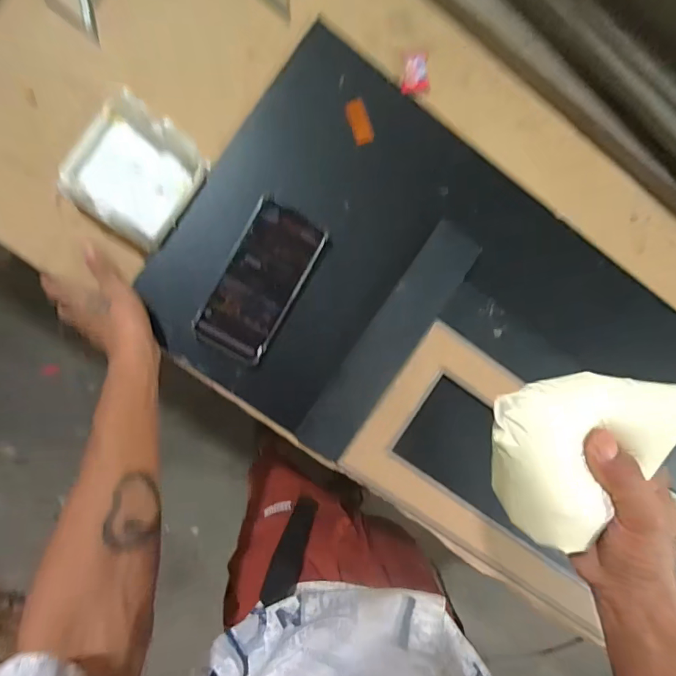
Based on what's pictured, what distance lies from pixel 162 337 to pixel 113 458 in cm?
14.8

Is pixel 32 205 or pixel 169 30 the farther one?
pixel 169 30

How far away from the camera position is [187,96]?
468mm

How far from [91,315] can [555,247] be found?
19.14 inches

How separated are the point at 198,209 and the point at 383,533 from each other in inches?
23.76

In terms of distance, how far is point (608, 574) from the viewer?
281 millimetres

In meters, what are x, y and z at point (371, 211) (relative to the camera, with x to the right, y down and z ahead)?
(0.036, -0.133, 0.487)

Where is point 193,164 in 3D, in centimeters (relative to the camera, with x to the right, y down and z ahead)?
(-14.4, -16.8, 44.3)

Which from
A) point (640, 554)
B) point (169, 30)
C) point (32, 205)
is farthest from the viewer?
point (169, 30)

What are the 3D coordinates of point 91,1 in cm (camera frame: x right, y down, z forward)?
(-24.0, -32.3, 45.1)

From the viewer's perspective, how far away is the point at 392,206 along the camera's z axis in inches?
19.31

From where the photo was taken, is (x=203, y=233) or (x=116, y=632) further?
(x=203, y=233)

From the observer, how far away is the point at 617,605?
27.9cm

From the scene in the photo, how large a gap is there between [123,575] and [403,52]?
1.850 ft

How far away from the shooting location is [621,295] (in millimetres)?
514

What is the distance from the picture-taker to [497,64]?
1.636 ft

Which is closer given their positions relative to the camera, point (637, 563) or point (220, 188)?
point (637, 563)

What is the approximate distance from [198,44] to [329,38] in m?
0.136

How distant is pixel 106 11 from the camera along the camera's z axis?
0.456 metres

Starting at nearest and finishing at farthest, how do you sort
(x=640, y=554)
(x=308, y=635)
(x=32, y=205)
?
(x=640, y=554) → (x=308, y=635) → (x=32, y=205)

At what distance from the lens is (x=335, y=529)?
59.0 cm

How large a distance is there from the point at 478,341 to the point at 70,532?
0.419 metres

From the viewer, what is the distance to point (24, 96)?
17.39 inches
